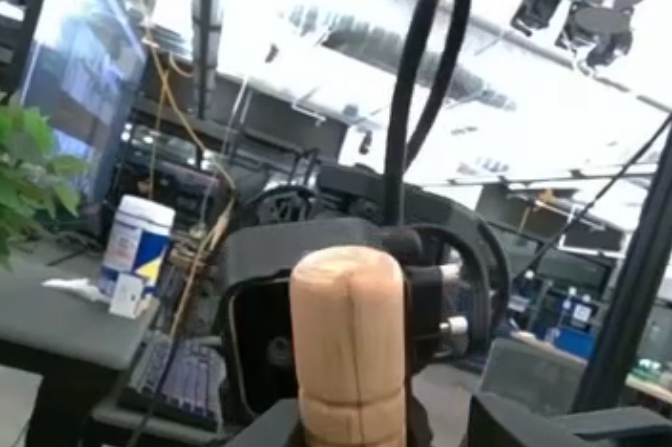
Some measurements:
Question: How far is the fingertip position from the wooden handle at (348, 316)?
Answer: 3.0cm

